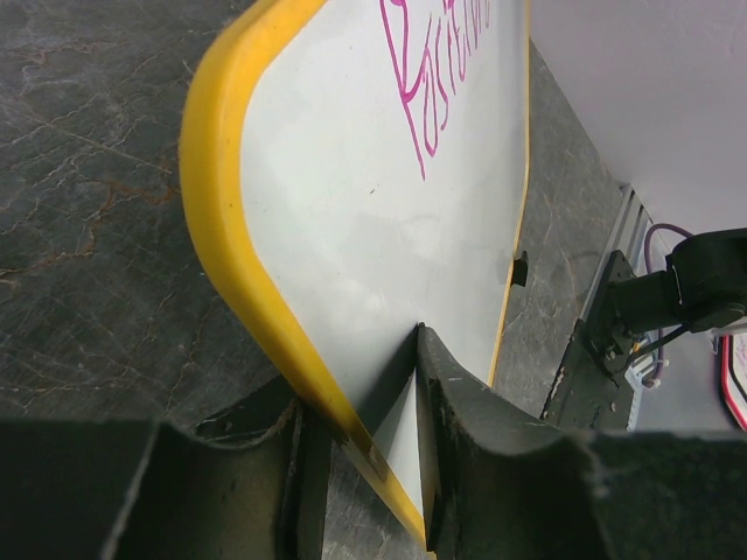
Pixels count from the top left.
> For this frame, decide whether the end effector is aligned with the whiteboard at (382, 146) to within 1.3 in. Write 1 for yes and 0 for no.
0
> Give me the range from the camera to the whiteboard at (382, 146). No need to be exact.
The whiteboard at (382, 146) lies at roughly 4 in from the camera.
